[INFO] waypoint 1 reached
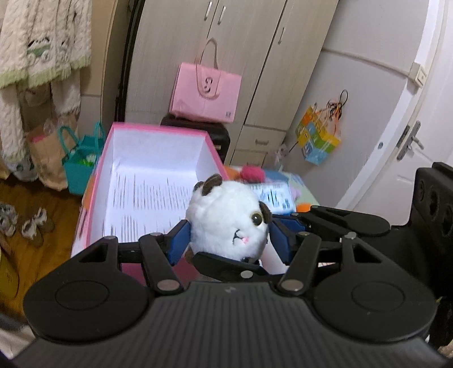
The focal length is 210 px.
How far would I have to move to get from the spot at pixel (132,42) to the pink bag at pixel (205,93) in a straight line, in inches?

18

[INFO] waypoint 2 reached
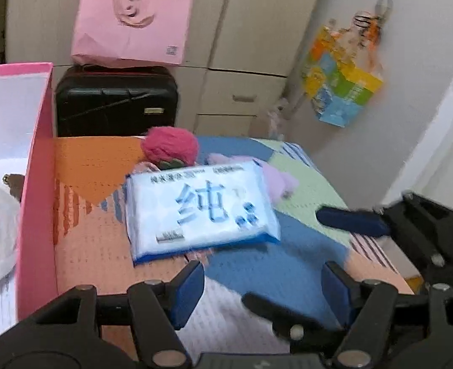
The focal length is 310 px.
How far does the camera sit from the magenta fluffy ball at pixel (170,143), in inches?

12

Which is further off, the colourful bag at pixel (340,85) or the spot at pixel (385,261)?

colourful bag at pixel (340,85)

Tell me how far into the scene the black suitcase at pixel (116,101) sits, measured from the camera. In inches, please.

31

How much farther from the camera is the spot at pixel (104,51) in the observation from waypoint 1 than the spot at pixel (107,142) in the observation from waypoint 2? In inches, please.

19

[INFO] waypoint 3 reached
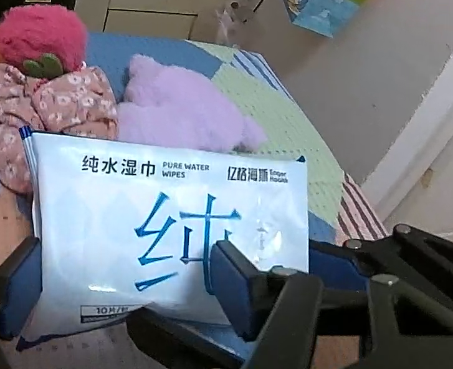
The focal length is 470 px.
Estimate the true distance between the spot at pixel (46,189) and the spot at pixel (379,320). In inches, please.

5

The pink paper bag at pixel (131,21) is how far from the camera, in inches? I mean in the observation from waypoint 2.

29

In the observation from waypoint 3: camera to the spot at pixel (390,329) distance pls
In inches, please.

3

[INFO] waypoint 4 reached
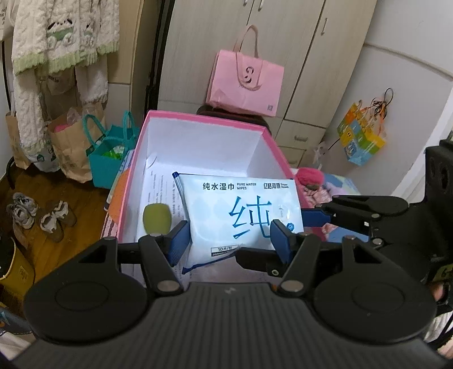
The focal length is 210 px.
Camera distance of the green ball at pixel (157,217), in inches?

10

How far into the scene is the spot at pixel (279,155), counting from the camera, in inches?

12

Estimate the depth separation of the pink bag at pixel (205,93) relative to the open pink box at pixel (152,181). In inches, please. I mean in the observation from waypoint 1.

21

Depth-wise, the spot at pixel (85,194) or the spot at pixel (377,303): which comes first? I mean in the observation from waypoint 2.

spot at pixel (377,303)

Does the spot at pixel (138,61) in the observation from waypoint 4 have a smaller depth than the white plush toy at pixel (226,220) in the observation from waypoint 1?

no

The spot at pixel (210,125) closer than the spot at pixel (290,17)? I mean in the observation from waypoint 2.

no

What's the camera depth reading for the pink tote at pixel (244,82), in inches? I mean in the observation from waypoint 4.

34

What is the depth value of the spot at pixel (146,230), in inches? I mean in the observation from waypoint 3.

6

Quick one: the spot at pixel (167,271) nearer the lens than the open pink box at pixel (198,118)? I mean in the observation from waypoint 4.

yes

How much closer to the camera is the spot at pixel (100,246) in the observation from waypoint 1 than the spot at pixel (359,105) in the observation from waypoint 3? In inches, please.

31

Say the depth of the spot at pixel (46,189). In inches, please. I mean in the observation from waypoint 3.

6

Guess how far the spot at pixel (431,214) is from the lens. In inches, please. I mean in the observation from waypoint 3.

39

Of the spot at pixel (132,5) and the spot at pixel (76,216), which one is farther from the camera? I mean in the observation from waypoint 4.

spot at pixel (76,216)

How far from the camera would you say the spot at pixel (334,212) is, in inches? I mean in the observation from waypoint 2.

9

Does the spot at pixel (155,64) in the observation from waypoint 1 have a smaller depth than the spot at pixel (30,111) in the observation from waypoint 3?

no

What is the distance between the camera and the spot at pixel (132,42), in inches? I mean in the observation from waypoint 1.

31

